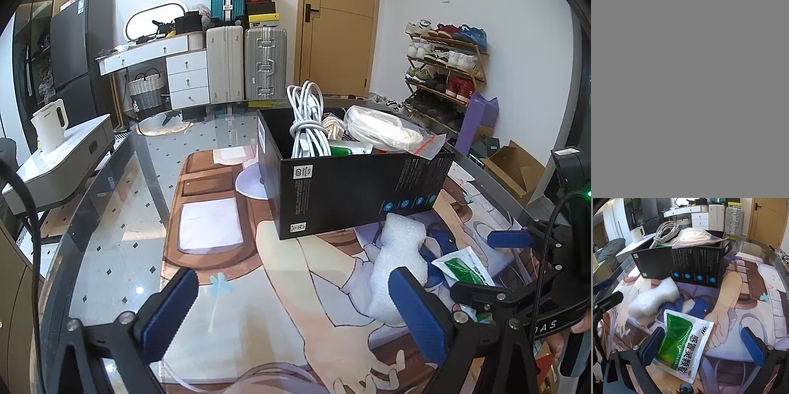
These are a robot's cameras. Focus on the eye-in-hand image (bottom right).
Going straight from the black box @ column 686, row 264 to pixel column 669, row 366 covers 14.5 centimeters.
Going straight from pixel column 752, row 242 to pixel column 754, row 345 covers 56.5 centimeters.
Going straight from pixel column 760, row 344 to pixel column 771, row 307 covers 10.1 centimeters.
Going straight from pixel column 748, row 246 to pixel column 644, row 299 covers 40.1 centimeters.
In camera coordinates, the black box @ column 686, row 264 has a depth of 13.7 centimeters.
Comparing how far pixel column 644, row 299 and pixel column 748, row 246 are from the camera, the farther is pixel column 748, row 246.
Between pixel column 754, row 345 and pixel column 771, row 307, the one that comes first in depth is pixel column 754, row 345.
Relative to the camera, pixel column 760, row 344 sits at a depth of 5.8 centimeters.
